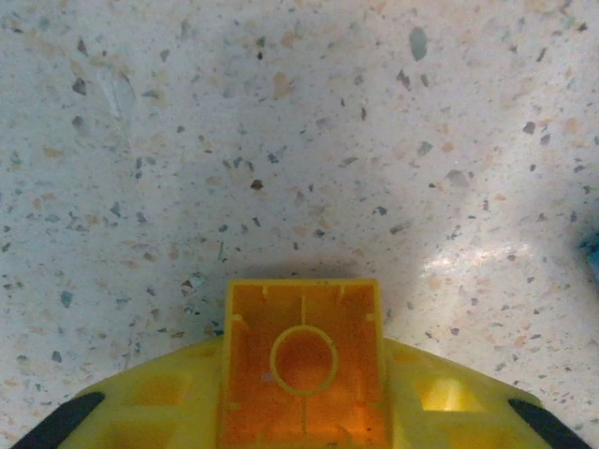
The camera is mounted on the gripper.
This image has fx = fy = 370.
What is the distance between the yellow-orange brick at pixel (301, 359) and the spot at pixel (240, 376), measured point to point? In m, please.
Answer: Around 0.014 m.
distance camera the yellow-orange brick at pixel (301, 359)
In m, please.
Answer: Around 0.077 m.
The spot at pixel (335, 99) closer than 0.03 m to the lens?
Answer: No.
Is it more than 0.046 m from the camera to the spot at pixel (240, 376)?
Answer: Yes.
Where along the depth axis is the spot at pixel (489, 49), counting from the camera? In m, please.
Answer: Around 0.068 m.
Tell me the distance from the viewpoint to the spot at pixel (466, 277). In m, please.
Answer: Around 0.087 m.
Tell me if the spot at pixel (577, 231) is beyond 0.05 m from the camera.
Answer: Yes.
